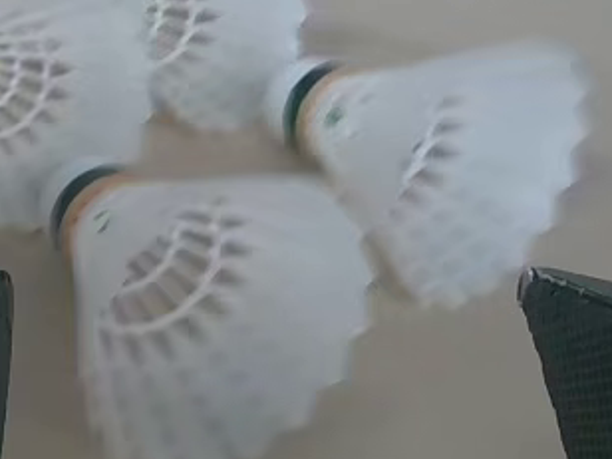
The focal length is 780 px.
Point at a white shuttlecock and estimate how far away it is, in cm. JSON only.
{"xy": [448, 153], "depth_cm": 17.5}
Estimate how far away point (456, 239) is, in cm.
17.4
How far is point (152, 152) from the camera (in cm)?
21.9
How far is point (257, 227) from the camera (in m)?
0.15
